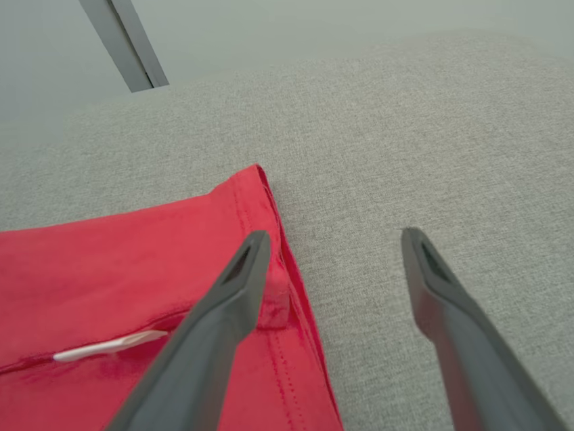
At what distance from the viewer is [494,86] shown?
10.24 inches

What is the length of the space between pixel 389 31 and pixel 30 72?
2.175 feet

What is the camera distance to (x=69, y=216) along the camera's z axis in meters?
0.231

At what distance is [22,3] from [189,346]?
726mm

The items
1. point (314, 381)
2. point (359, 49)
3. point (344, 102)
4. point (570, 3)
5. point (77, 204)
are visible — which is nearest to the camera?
point (314, 381)

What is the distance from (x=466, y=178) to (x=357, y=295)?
10.5 centimetres

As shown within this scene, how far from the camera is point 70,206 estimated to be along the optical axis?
238 millimetres

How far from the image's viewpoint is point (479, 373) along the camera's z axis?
0.060 meters

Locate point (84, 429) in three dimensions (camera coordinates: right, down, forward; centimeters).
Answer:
(-8.0, 8.6, 13.9)

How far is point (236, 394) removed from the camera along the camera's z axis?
0.135 metres

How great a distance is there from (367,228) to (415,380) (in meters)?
0.080

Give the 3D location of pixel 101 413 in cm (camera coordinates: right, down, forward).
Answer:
(-7.5, 8.1, 14.3)

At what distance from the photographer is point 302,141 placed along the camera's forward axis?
245mm

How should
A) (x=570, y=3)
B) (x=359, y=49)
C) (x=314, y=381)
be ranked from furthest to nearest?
(x=570, y=3) > (x=359, y=49) > (x=314, y=381)

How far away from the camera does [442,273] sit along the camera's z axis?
8.3 centimetres

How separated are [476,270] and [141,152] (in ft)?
0.810

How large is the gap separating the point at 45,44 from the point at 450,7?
731 millimetres

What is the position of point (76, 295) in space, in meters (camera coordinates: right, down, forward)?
(-0.100, 0.038, 0.170)

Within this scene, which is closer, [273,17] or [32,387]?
[32,387]

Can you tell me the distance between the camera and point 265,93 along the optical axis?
309mm

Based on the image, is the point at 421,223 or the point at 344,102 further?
the point at 344,102

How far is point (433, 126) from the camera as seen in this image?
23.4cm
